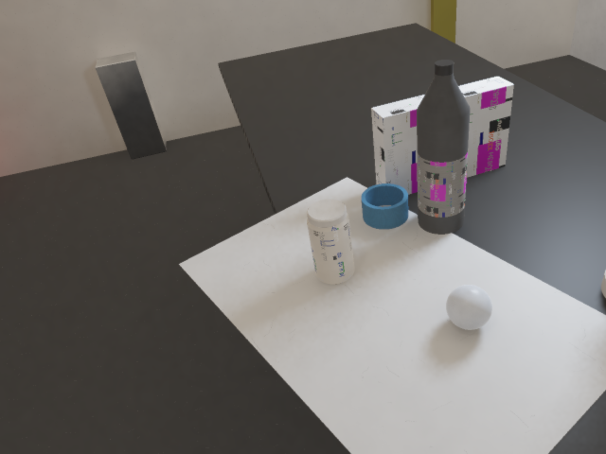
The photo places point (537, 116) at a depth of 1.26 meters.
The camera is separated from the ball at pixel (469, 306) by 0.70 meters.
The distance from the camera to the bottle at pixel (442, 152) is 0.83 meters.
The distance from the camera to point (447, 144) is 0.82 meters.
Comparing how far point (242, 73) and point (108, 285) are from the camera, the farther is point (108, 285).
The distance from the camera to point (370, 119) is 1.38 meters.
